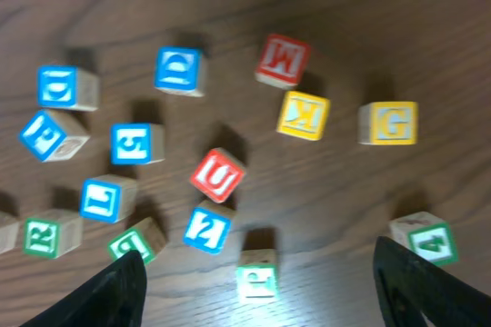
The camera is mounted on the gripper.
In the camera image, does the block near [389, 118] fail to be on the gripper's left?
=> yes
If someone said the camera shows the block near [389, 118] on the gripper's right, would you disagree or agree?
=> agree
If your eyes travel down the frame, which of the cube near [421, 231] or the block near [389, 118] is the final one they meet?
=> the cube
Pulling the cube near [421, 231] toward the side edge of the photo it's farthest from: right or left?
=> left
